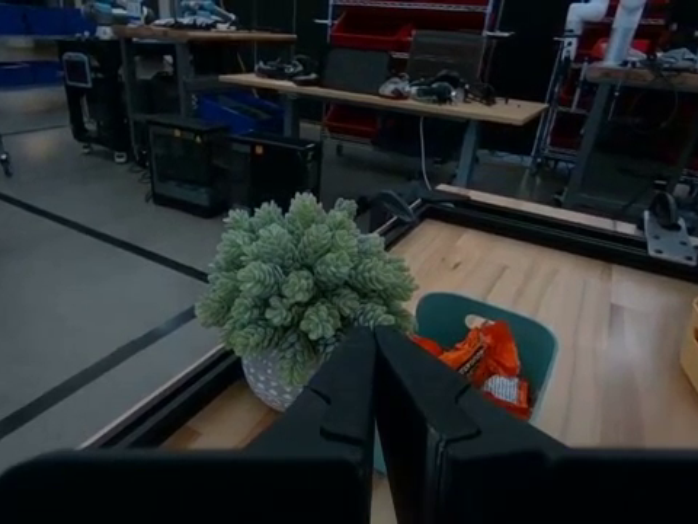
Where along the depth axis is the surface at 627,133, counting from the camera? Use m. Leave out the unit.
3.06
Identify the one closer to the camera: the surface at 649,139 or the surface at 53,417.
surface at 53,417
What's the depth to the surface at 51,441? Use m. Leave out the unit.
1.26
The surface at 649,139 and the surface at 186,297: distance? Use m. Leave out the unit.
2.98
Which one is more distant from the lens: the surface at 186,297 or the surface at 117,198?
surface at 117,198
